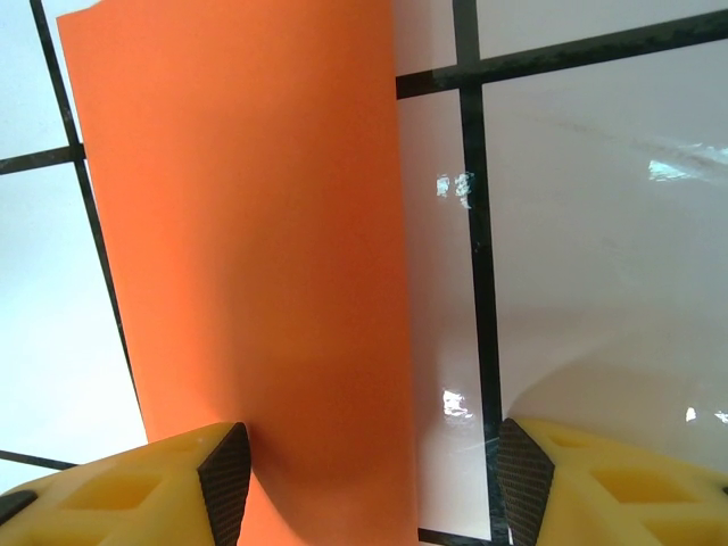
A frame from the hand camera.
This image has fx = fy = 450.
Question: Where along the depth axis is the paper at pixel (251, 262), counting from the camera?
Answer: 0.099 m

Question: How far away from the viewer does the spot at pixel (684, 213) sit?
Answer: 0.072 m

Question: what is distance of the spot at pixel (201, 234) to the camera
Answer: 0.103 m

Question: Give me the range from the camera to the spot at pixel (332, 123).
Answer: 0.086 m

